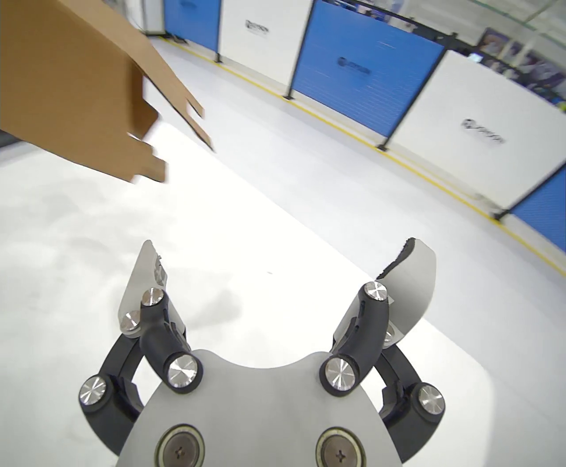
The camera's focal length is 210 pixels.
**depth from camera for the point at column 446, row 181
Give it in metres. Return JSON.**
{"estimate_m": 2.0}

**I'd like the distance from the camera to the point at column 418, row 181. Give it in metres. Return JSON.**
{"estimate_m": 2.0}

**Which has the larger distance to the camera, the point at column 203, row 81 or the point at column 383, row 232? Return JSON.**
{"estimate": "point at column 203, row 81"}

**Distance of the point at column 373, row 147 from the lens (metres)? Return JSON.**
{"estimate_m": 2.2}

